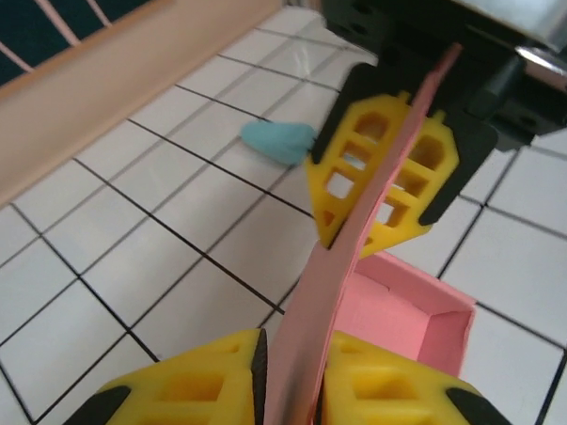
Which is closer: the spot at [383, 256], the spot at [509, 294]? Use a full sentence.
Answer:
Between the spot at [509, 294] and the spot at [383, 256], the nearer to the camera turns out to be the spot at [383, 256].
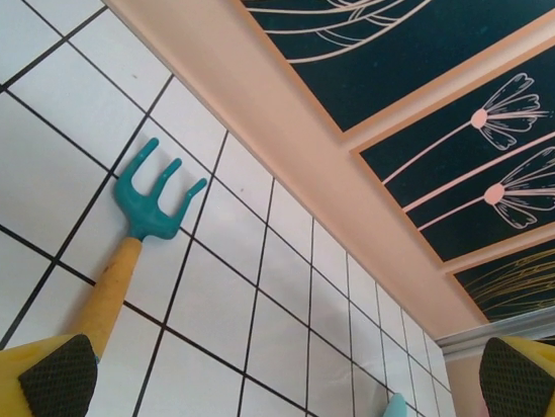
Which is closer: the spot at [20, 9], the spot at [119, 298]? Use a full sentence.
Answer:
Between the spot at [119, 298] and the spot at [20, 9], the nearer to the camera turns out to be the spot at [119, 298].
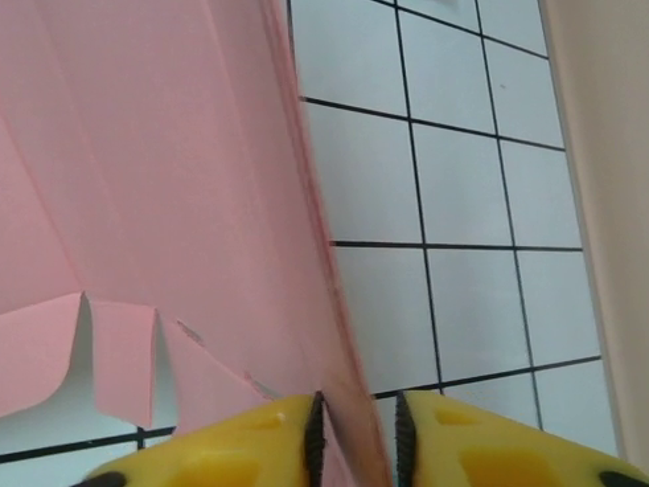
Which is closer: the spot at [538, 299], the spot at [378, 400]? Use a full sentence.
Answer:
Between the spot at [378, 400] and the spot at [538, 299], the nearer to the camera turns out to be the spot at [378, 400].
